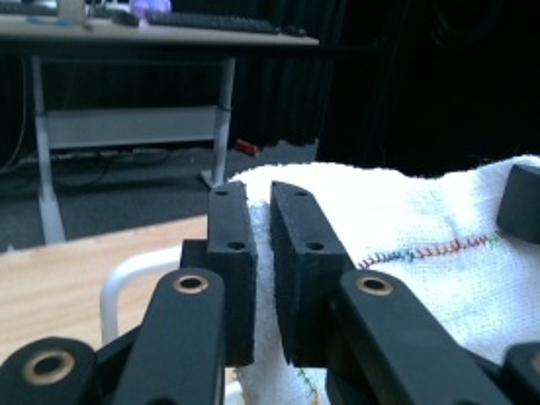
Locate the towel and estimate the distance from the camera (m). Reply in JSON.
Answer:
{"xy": [429, 282], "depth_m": 0.121}

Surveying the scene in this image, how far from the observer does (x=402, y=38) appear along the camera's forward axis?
136.1 cm

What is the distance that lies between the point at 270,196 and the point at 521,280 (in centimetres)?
7.6

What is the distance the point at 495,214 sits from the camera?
0.438ft

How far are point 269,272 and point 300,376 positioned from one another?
0.077 feet

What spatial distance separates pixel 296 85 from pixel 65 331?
7.449ft

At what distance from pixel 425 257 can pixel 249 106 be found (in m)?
2.310

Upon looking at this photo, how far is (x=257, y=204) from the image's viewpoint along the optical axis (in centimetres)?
10.6

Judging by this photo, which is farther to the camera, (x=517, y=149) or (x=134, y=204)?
(x=134, y=204)

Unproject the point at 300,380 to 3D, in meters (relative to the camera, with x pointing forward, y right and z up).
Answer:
(0.095, 0.006, -0.039)

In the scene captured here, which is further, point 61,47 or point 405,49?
point 405,49

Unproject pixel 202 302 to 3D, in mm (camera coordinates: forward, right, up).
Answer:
(65, -11, -15)

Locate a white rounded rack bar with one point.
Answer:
(110, 298)

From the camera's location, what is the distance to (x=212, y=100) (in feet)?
7.170

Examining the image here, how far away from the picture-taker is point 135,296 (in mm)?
417

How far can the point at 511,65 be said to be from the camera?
1.224 metres

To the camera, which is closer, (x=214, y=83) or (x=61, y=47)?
(x=61, y=47)

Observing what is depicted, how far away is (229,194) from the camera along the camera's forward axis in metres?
0.102

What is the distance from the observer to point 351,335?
0.222ft
